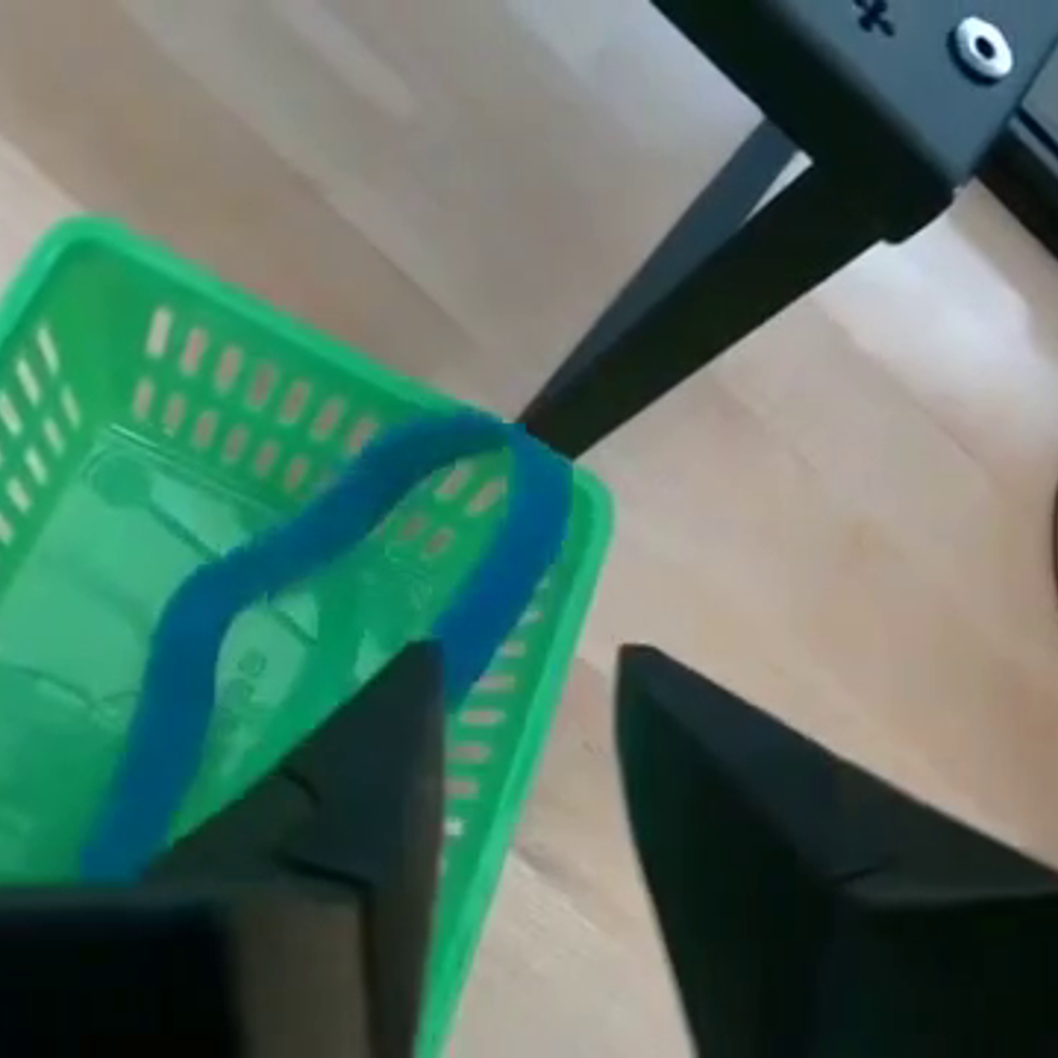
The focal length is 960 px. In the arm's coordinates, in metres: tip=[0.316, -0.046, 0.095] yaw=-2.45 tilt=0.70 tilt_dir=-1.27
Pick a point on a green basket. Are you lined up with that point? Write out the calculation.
Green basket: at (89, 630)
Going straight down, the gripper lands at: (343, 743)
Gap right in the image ≈ -0.056 m
Gap up in the image ≈ 0.020 m
Image right, in the arm's axes = (cos(yaw), sin(yaw)) = (cos(-2.45), sin(-2.45)) = (-0.770, -0.638)
Image up, in the arm's axes = (-sin(yaw), cos(yaw)) = (0.638, -0.770)
Move = gap right · image right + gap up · image up = -0.056 · (-0.770, -0.638) + 0.020 · (0.638, -0.770) = (0.056, 0.020) m
Goal = tip + move = (0.316, -0.046) + (0.056, 0.020) = (0.372, -0.026) m
Length of the move = √(0.056² + 0.020²) = 0.059 m
Lined up (within 0.02 m)? 0.059 ≥ 0.02, so no
